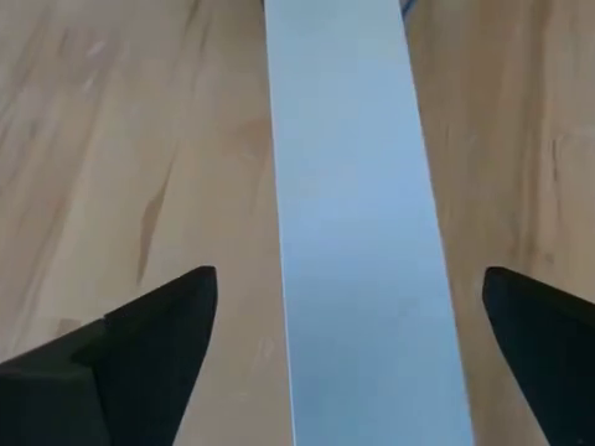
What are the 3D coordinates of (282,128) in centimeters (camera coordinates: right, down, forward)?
(-0.5, -3.1, 13.1)

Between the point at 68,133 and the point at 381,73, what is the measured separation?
16.0cm

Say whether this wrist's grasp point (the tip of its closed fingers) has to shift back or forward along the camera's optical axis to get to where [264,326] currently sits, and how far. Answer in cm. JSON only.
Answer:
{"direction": "forward", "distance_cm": 6.1}

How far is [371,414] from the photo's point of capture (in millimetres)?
100

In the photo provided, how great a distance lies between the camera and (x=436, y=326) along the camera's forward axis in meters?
0.107

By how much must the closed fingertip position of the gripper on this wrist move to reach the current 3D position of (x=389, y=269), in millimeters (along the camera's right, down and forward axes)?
(9, -5, 3)

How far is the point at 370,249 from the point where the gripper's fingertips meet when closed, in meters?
0.013

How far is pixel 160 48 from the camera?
0.701 ft

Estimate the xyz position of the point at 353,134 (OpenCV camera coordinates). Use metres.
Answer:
(0.018, -0.028, 0.126)

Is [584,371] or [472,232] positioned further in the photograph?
[472,232]

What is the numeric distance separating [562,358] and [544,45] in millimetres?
176

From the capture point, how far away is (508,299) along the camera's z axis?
0.093 meters

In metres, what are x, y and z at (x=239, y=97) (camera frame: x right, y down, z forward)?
(-0.028, -0.062, 0.200)

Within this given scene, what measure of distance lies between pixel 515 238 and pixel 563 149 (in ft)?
0.162

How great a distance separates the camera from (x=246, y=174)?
0.189 meters

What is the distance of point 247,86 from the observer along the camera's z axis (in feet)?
0.661

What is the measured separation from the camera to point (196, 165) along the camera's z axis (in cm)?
19.3

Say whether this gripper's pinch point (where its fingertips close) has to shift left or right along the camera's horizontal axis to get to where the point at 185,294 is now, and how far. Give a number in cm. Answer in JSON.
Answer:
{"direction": "left", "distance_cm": 4.0}

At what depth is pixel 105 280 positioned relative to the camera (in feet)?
0.601

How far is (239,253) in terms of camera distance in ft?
0.589

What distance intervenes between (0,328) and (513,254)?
0.739 feet

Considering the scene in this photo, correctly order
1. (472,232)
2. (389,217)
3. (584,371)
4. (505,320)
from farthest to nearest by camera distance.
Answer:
(472,232) > (389,217) > (505,320) > (584,371)

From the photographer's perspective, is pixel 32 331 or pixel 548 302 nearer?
pixel 548 302

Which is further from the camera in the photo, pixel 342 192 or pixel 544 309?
pixel 342 192

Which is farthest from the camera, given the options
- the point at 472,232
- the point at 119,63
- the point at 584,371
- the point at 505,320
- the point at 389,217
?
the point at 119,63

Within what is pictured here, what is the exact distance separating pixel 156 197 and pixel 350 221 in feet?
0.360

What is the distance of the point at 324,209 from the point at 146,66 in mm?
147
